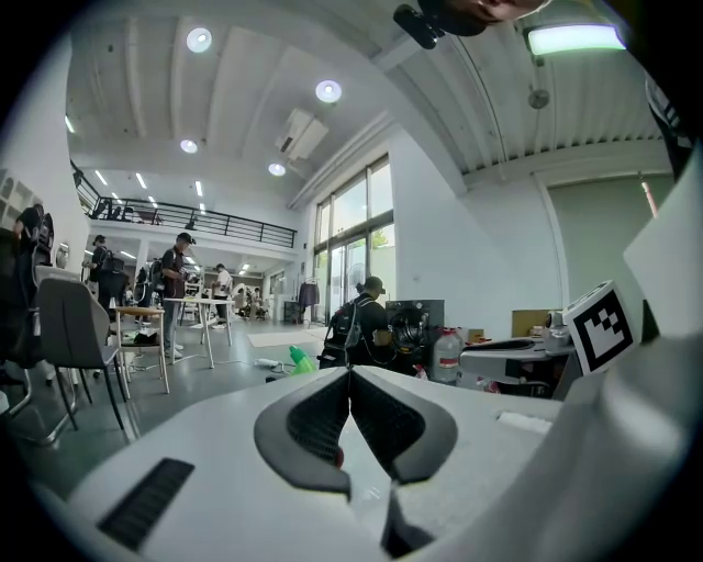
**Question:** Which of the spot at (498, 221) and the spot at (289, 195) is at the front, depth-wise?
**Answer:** The spot at (498, 221).

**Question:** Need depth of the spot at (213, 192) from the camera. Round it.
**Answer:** About 4.2 m.

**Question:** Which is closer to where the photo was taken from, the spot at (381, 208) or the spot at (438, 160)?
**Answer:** Pretty sure it's the spot at (438, 160).

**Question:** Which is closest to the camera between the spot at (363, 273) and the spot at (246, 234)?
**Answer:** Pretty sure it's the spot at (363, 273).

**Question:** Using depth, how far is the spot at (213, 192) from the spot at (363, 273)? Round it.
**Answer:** Around 5.7 m.

